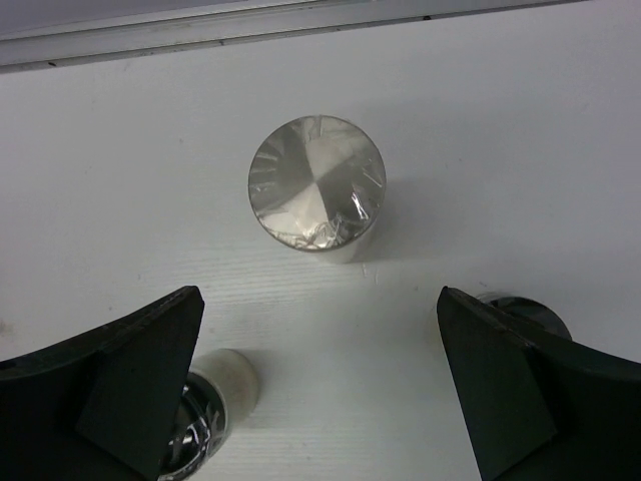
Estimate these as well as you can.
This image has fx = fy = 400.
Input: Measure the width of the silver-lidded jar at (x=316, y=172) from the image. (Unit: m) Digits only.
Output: 0.066
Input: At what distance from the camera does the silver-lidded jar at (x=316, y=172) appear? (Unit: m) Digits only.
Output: 0.191
